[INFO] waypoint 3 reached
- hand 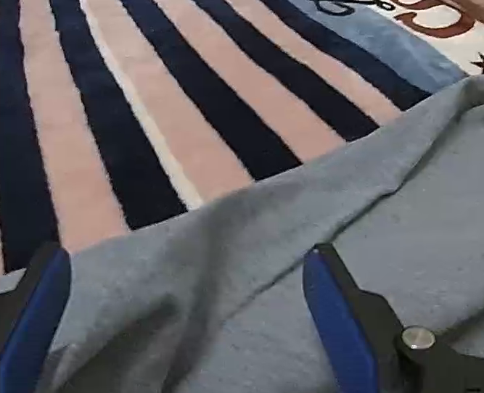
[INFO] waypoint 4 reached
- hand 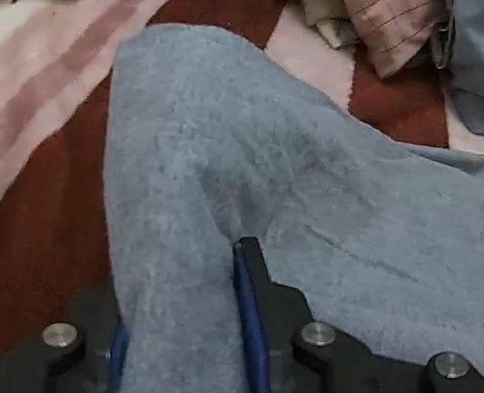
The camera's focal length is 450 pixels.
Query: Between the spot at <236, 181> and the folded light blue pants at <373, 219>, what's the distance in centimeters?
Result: 6.1 cm.
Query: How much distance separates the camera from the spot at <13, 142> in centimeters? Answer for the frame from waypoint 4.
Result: 18.4 cm.
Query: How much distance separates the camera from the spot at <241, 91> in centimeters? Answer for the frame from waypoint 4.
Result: 14.0 cm.
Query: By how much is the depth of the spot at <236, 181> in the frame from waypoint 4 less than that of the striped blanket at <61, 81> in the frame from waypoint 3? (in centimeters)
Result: 17.8 cm.
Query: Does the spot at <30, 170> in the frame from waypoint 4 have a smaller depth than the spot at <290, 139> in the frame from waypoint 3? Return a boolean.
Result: True
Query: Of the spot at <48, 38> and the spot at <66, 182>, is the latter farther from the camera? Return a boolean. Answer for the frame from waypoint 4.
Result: False
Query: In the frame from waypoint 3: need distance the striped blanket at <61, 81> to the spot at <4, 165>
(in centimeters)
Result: 9.7 cm.
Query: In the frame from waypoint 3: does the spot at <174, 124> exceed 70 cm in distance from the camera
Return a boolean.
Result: False
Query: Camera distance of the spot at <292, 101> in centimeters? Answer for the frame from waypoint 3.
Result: 29.6 cm.
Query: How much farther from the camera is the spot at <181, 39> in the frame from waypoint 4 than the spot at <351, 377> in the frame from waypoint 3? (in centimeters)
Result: 6.0 cm.
